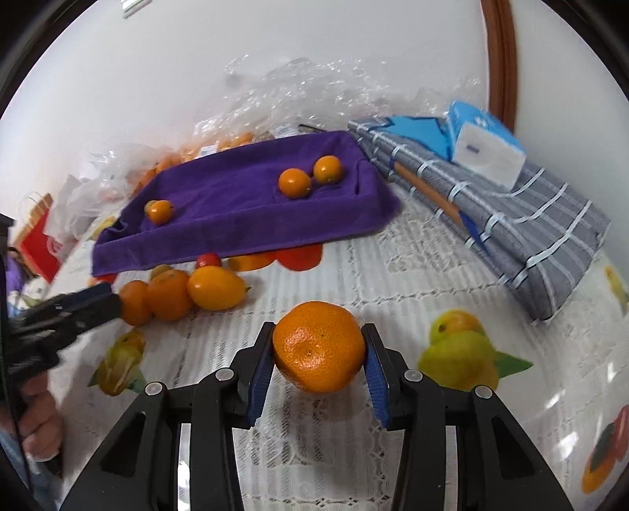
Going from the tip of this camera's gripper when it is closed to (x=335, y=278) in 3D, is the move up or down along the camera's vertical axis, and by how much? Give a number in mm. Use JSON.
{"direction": "up", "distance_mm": 29}

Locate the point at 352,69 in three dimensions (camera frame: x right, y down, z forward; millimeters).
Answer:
(65, -390, 357)

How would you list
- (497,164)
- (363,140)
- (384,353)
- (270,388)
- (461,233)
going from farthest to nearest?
1. (363,140)
2. (497,164)
3. (461,233)
4. (270,388)
5. (384,353)

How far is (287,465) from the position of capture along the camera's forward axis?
89mm

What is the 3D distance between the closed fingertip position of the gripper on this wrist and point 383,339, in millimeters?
38

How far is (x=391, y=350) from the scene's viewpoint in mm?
94

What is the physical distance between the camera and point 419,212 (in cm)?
21.4

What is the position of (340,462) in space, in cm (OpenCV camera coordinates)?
(1.0, 9.2, 8.7)

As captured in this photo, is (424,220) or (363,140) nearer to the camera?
(424,220)

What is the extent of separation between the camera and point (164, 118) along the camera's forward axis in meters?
0.403

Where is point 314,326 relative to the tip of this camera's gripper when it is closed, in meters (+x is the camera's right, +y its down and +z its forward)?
(-0.003, -0.011, -0.028)

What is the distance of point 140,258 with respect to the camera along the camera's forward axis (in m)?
0.205

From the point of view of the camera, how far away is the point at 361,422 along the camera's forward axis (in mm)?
101

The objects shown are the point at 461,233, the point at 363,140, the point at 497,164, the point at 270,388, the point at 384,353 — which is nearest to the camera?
the point at 384,353

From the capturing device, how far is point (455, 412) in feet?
0.199

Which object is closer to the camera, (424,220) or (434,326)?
(434,326)

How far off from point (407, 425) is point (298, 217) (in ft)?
0.515

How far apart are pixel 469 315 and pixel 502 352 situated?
34 millimetres

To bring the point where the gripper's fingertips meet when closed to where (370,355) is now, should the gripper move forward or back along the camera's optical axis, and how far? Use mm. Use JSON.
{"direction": "back", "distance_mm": 33}

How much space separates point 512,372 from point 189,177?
17.91 inches

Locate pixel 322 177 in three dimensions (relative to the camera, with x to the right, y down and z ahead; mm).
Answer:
(3, -95, 243)

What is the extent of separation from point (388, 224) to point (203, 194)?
250 millimetres

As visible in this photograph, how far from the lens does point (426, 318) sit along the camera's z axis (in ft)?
0.455

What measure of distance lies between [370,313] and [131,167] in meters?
0.494

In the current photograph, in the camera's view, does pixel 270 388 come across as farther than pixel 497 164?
No

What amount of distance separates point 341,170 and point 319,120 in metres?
0.189

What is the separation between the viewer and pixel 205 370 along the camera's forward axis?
0.132 meters
